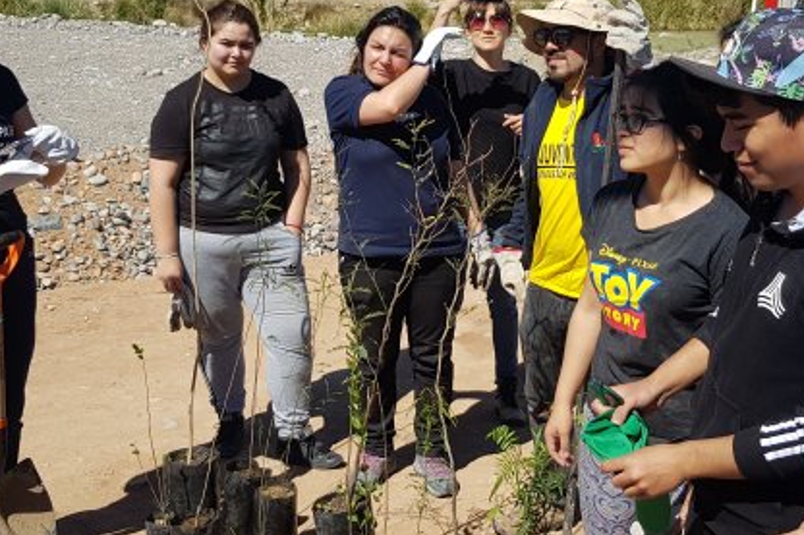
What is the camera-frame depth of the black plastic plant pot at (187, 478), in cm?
385.5
